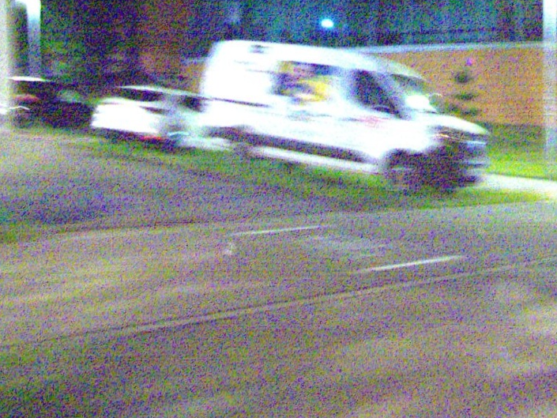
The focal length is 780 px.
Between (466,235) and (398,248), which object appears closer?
(398,248)

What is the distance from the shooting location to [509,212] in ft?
36.7

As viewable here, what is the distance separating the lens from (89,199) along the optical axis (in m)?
10.5

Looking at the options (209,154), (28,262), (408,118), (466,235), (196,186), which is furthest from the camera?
(209,154)

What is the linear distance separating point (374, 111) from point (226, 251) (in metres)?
6.70

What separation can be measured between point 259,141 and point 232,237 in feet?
21.6

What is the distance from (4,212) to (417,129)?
6968 millimetres

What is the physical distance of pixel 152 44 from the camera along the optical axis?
3867 centimetres

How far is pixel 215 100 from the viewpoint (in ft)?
51.4

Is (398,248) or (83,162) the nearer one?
(398,248)

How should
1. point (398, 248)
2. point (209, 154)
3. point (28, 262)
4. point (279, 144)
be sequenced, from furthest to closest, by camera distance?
point (209, 154) > point (279, 144) > point (398, 248) > point (28, 262)

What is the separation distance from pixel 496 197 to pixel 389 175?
6.09 feet

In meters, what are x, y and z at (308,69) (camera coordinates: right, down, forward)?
(0.56, -2.51, 14.54)

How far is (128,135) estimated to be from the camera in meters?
17.2

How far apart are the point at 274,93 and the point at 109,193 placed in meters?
4.77

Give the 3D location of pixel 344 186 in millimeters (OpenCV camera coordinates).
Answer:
(1111, -375, 13264)

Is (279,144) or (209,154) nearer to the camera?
(279,144)

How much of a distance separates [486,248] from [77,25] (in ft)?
101

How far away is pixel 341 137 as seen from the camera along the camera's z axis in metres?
14.1

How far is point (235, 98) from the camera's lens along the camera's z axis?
50.4 feet

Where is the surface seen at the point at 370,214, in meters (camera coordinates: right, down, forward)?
(1.25, 0.07, 10.61)

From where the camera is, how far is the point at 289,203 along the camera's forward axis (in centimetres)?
1134

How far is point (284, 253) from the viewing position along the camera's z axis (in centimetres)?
776
